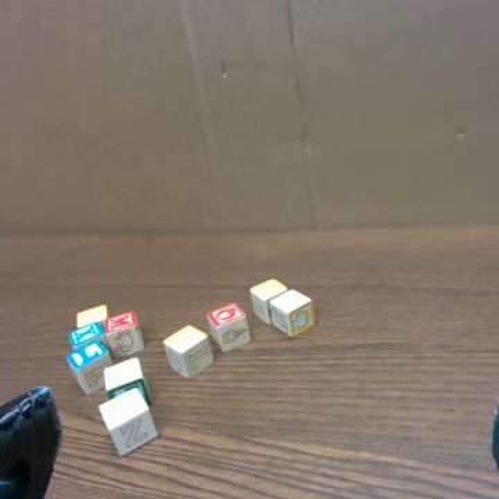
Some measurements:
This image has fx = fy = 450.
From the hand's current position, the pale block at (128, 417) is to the left.
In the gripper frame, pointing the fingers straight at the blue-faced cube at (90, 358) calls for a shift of 16.3 cm to the left and 18.3 cm down.
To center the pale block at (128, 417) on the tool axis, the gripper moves 10.6 cm to the left and 17.7 cm down.
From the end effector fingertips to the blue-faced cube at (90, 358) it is 34.8 cm.
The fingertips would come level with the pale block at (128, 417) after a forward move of 17.2 cm.
